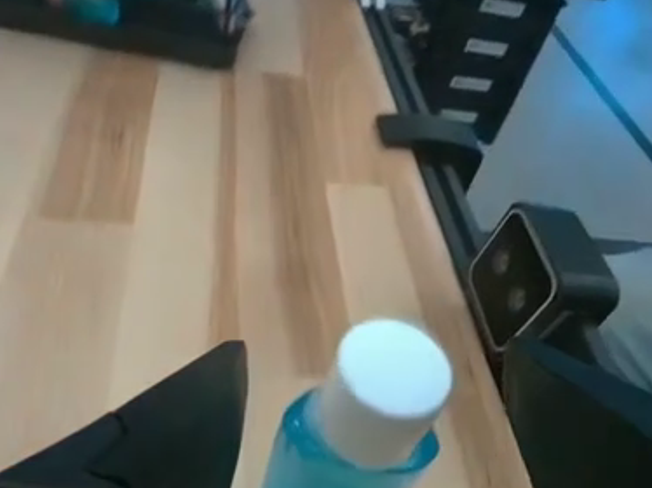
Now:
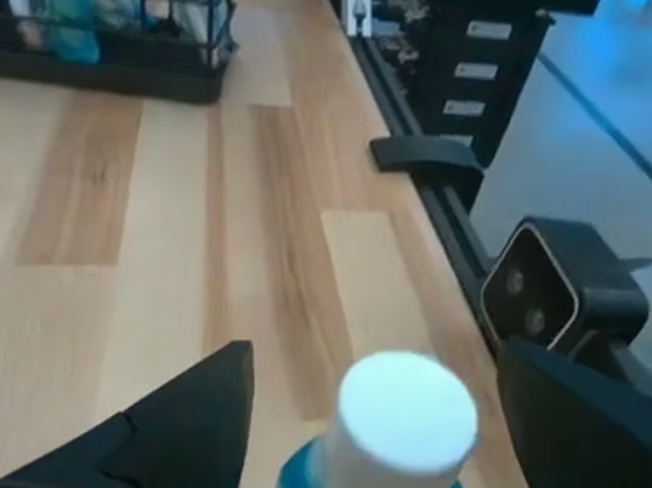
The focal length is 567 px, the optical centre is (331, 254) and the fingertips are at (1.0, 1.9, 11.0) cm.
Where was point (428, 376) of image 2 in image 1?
[415, 343]
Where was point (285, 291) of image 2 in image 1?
[288, 258]
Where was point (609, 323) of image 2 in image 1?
[582, 305]
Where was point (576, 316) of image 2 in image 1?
[553, 297]
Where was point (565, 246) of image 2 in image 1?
[549, 233]
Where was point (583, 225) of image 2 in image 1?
[568, 213]
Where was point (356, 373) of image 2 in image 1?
[351, 338]
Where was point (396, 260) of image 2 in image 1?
[394, 234]
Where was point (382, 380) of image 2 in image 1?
[374, 345]
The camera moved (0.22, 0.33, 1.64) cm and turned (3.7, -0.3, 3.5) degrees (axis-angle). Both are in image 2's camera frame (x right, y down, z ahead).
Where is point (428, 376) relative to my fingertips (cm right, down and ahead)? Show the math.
In image 1: (415, 343)
Lens distortion: small
Corrected for the turn = (415, 343) rotated by (-3.7, 0.3, -3.5) degrees = (426, 376)
Disparity in x = 426 − 428 = -2 px, too small to triangulate
Depth ≈ 9.1 cm
Right of the camera = (x − centre x) × depth / focal length = (428 − 331) × 9.1 / 567 = 1.6 cm
Down from the camera = (y − centre y) × depth / focal length = (376 − 254) × 9.1 / 567 = 2.0 cm
Offset = (right, down, depth) − fingertips = (1.6, 2.0, 9.1) − (1.0, 1.9, 11.0) = (0.6, 0.1, -1.9) cm
Would the fingertips close on that exact spot? yes
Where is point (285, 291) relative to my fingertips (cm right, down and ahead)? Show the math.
In image 1: (288, 258)
Lens distortion: small
Corrected for the turn = (288, 258) rotated by (-3.7, 0.3, -3.5) degrees = (292, 297)
Disparity in x = 292 − 285 = 7 px, too small to triangulate
Depth ≈ 22.8 cm
Right of the camera = (x − centre x) × depth / focal length = (285 − 331) × 22.8 / 567 = -1.8 cm
Down from the camera = (y − centre y) × depth / focal length = (291 − 254) × 22.8 / 567 = 1.5 cm
Offset = (right, down, depth) − fingertips = (-1.8, 1.5, 22.8) − (1.0, 1.9, 11.0) = (-2.8, -0.4, 11.8) cm
Would the fingertips close on that exact spot? no
